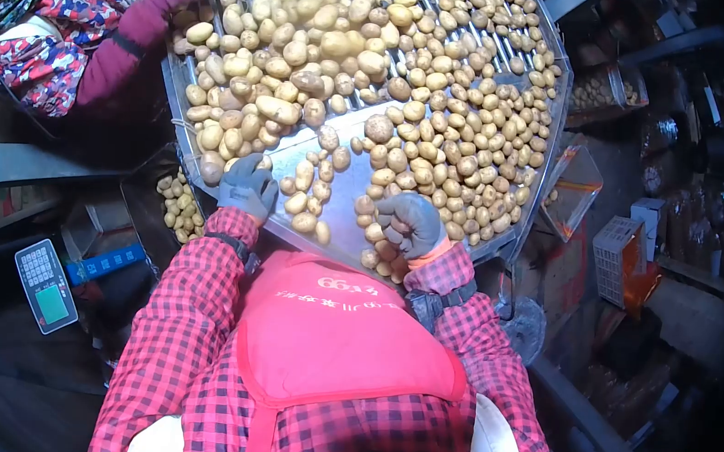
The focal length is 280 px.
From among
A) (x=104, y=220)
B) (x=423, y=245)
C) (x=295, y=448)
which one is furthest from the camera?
(x=104, y=220)

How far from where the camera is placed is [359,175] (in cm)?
59.1

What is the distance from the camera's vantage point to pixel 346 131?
1.826 feet

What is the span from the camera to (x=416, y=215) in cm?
38.2

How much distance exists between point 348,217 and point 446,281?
28.4cm

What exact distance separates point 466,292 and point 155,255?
2.730 feet

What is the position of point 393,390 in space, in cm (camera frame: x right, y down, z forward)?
(2.6, 12.7, 19.1)

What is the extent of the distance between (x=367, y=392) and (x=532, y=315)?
1.444 metres

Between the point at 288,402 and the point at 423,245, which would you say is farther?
the point at 423,245

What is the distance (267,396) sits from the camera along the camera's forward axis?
0.608ft

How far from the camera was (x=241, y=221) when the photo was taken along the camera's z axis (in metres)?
0.464

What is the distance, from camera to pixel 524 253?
4.582 ft

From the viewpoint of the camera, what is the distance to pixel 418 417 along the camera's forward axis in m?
0.168

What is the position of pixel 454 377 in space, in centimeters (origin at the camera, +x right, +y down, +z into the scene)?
(9.6, 15.2, 24.4)

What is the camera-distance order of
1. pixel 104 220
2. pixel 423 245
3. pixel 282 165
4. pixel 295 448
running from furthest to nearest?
pixel 104 220
pixel 282 165
pixel 423 245
pixel 295 448

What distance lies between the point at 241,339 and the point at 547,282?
5.602ft

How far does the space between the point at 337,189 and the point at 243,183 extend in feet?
0.648

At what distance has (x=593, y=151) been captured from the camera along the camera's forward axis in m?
1.330

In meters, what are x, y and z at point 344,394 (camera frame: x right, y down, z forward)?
(-0.011, 0.128, 0.187)

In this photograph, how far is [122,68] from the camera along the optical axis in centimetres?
32.8

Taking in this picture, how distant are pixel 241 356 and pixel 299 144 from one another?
0.453 metres

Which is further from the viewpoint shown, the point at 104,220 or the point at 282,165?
the point at 104,220
